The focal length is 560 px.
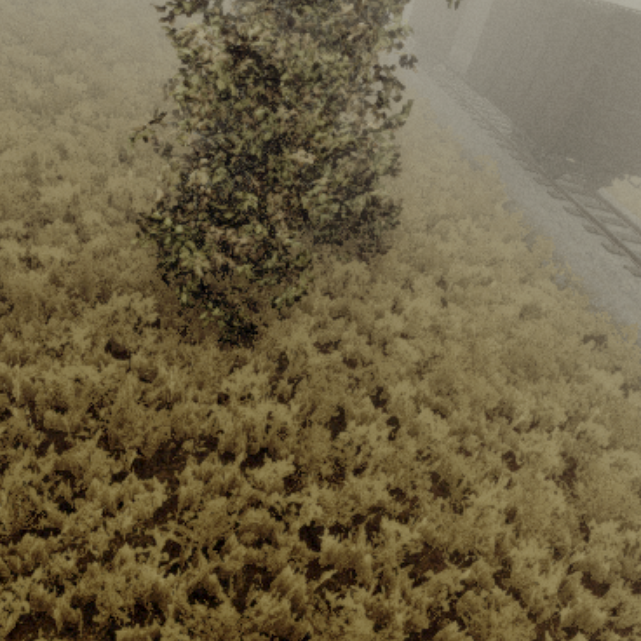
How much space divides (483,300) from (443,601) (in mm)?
5711

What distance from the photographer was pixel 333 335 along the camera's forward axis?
317 inches

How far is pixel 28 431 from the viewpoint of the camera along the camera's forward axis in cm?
551

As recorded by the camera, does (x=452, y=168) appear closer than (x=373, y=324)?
No

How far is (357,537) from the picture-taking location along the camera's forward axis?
546cm

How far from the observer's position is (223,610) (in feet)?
13.8

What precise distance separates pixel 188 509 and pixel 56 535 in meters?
1.08

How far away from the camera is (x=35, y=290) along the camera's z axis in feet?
21.7

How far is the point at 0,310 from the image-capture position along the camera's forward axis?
23.3ft

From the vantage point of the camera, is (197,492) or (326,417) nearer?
(197,492)

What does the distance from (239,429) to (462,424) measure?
9.54 feet

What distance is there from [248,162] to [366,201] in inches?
91.6

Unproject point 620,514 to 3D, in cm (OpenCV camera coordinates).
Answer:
(363, 234, 643)

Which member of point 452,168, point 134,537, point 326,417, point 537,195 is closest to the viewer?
point 134,537

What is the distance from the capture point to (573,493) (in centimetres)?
647

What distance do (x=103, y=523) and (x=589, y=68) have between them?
1446cm

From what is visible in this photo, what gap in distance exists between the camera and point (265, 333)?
772cm

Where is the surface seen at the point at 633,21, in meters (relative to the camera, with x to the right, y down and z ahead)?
(7.73, -7.40, 12.61)

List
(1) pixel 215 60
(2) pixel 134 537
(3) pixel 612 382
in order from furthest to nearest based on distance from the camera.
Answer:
(3) pixel 612 382, (2) pixel 134 537, (1) pixel 215 60

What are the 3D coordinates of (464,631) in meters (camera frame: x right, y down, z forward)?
(1.22, 2.60, 4.69)

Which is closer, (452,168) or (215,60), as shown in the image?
(215,60)

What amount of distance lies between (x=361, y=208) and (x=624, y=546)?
5850 millimetres

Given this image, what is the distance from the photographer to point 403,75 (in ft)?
84.5
